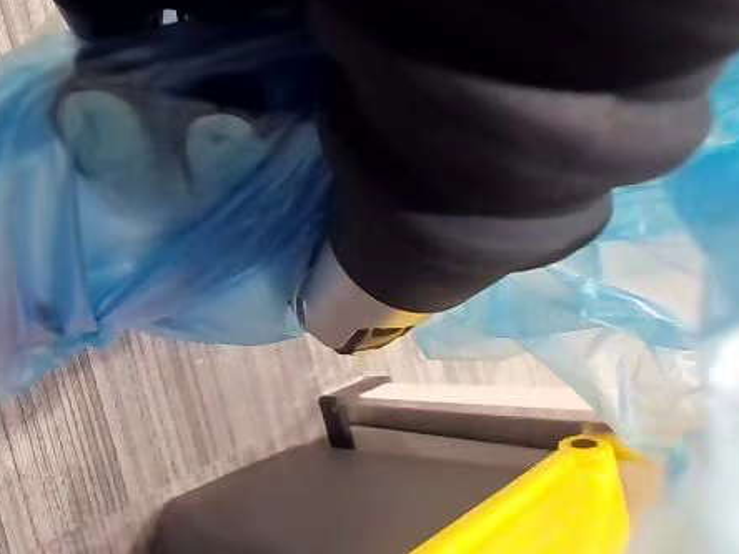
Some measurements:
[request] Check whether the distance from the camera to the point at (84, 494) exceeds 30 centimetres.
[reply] Yes.
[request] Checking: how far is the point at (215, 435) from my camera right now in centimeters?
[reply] 64.8 centimetres.
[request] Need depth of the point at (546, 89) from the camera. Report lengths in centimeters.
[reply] 5.7 centimetres.
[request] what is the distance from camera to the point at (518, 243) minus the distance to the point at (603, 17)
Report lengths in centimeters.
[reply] 3.2 centimetres.
